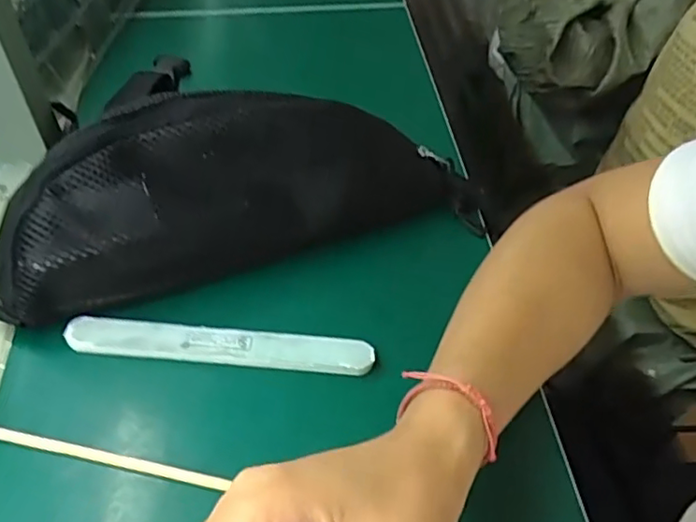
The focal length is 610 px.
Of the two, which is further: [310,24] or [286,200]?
[310,24]

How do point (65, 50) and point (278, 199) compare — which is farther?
point (65, 50)

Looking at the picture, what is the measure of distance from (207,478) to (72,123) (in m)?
0.314

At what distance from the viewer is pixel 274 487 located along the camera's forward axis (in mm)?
189

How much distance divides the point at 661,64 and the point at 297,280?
33.81 inches

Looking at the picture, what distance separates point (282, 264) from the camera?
14.75 inches

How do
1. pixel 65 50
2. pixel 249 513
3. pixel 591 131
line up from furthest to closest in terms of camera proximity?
1. pixel 591 131
2. pixel 65 50
3. pixel 249 513

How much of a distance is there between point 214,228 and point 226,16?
325 mm

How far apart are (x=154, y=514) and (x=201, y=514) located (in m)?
0.022

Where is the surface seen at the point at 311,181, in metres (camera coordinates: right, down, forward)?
(-0.023, -0.049, 0.382)

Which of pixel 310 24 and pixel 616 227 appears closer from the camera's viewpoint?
pixel 616 227

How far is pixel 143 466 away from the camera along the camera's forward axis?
303 mm

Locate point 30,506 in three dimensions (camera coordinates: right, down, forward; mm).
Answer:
(-154, 119, 291)

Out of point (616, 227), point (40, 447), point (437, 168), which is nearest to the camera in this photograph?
point (40, 447)

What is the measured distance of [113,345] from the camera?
344mm

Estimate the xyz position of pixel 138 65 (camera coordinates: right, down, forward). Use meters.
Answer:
(-0.209, -0.196, 0.612)

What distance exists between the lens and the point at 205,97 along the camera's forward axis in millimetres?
352

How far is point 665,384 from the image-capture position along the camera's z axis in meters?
0.987

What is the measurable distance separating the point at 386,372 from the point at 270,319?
7.4cm

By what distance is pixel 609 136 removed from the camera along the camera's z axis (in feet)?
3.987

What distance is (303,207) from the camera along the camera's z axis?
0.381m

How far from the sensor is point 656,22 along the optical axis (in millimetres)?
1027

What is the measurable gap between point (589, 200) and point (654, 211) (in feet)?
0.166
